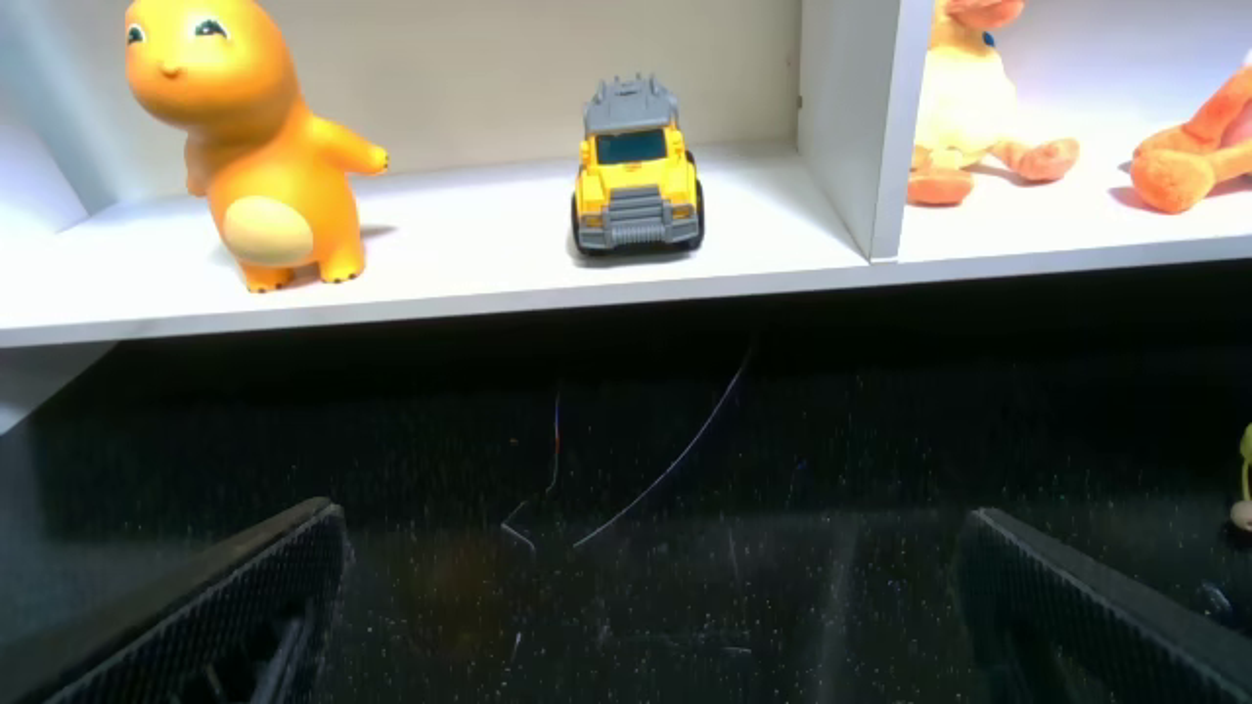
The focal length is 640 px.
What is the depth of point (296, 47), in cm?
42.2
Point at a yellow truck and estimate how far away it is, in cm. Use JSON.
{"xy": [636, 175], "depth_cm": 29.4}
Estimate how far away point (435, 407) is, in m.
0.392
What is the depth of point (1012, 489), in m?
0.292
